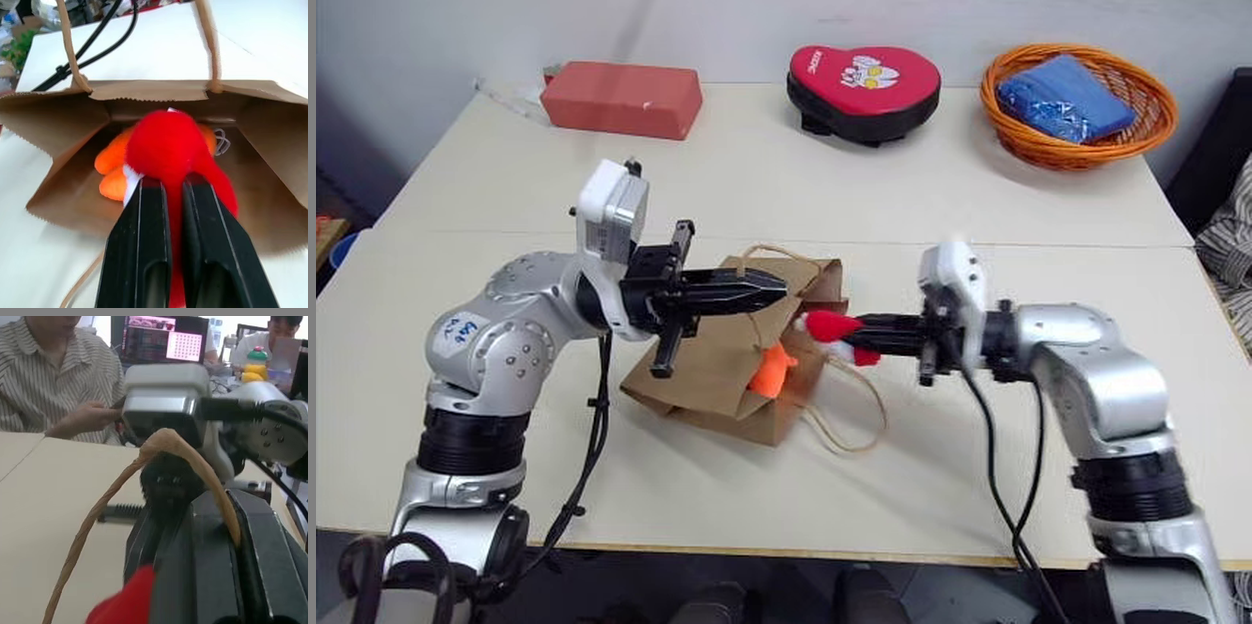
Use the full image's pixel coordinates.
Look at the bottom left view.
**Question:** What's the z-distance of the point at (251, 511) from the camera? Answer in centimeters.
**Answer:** 7.5cm, roughly.

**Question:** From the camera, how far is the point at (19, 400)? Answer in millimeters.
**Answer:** It's about 937mm away.

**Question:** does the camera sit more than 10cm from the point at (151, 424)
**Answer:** Yep

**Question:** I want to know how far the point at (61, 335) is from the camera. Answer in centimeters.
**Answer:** Roughly 93.6cm.

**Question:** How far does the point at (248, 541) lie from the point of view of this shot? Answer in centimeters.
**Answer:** 6.8cm or so.

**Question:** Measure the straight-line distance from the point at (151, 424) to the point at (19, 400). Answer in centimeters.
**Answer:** Roughly 82.8cm.

